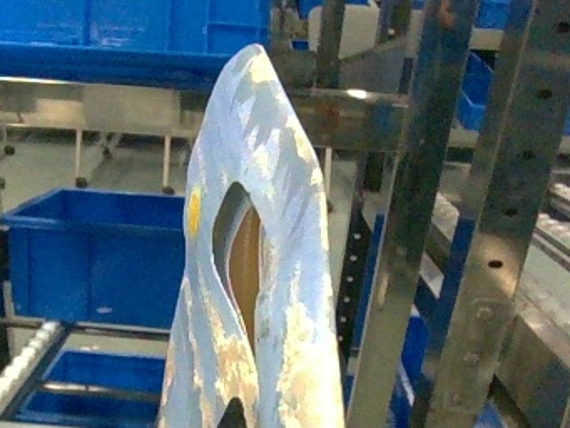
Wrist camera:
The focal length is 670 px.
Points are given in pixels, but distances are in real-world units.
- Measure how far the spot at pixel (503, 159) and the spot at pixel (480, 285) are from each other.
- About 117 millimeters.
- how far is the spot at pixel (283, 137) from the spot at pixel (233, 224) in real life
- About 26 millimeters.
- How far does the camera sit from the spot at pixel (480, 285)?
- About 615 millimeters.
- Tell me the distance from the viewpoint to the spot at pixel (503, 159).
- About 566 millimeters.
- How far away from the viewer does the spot at pixel (542, 50) sit?
- About 542 millimeters.
- Is the spot at pixel (283, 137) nearer than 200 millimeters to the camera or not?
- Yep.
- Checking: how far is the spot at pixel (86, 249) from my camera right now?
- About 1033 millimeters.
- Compute the depth of the spot at pixel (233, 224) in camera coordinates.
- About 126 millimeters.
